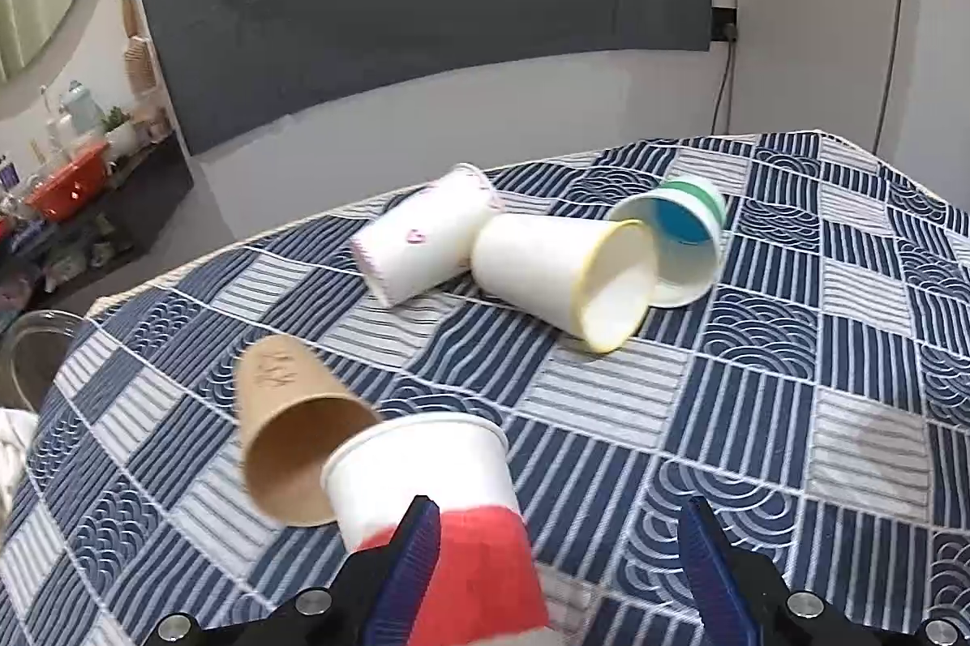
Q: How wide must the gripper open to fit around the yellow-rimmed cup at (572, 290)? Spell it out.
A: six centimetres
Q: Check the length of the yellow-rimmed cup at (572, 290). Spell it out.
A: eleven centimetres
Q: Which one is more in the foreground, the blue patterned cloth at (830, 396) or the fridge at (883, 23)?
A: the blue patterned cloth
